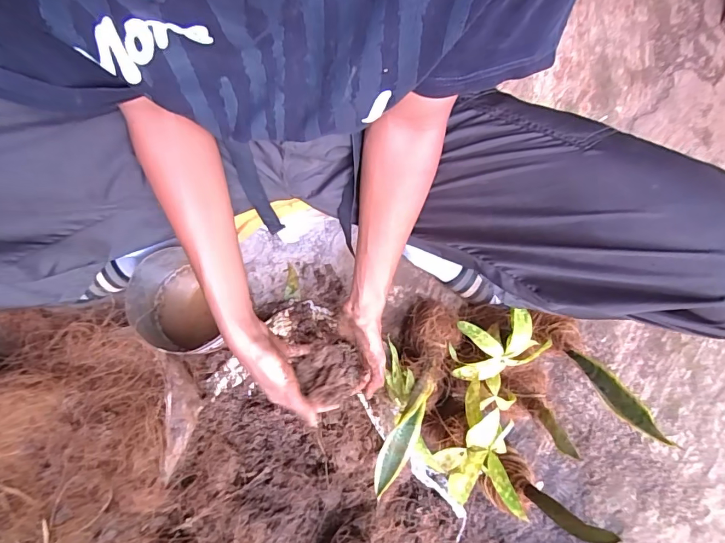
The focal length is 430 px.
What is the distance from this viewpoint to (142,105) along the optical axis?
394 millimetres

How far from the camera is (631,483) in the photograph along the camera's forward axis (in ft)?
2.39

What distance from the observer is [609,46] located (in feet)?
2.84

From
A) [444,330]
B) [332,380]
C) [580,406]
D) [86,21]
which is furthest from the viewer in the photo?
[580,406]

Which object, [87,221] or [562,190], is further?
[87,221]

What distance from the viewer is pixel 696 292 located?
1.026ft

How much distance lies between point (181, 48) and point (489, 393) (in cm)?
55.7

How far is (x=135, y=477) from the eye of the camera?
0.59 m

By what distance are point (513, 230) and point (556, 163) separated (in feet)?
0.23

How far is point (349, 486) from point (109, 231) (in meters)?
0.51

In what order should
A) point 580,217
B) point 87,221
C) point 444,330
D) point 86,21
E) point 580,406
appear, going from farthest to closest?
point 580,406 > point 444,330 > point 87,221 > point 580,217 > point 86,21

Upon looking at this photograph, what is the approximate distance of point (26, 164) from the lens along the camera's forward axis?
1.257ft

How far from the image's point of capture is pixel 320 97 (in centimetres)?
36.0

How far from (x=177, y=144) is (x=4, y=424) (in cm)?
47.5

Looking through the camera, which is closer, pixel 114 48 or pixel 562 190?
pixel 114 48

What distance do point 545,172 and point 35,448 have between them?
73.1 centimetres

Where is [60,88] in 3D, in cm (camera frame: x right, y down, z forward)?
(-22.7, -13.8, 32.6)

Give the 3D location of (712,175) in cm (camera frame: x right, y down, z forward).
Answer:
(27.0, -7.4, 33.4)

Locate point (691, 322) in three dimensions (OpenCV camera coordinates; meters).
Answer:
(0.259, 0.040, 0.340)

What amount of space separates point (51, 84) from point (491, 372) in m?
0.59

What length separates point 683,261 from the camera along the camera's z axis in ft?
1.02

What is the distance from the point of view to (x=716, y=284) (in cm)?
30.3

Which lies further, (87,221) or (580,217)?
(87,221)
